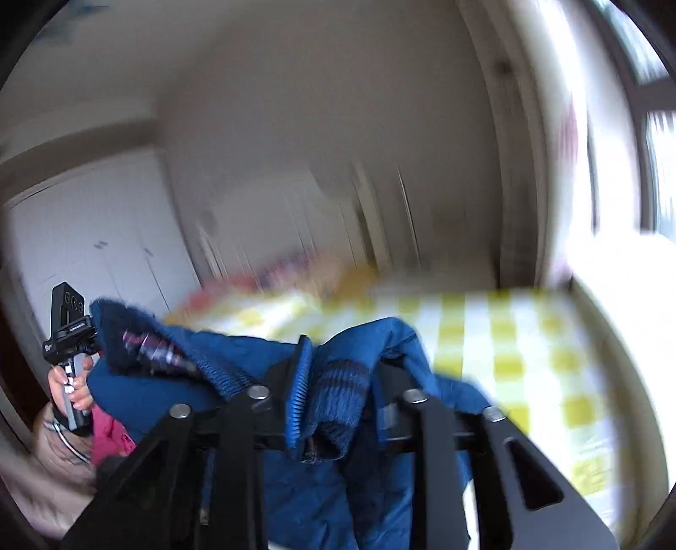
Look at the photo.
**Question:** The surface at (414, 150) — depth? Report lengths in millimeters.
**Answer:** 1099mm.

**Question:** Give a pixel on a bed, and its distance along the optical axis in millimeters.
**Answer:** (520, 339), 397mm

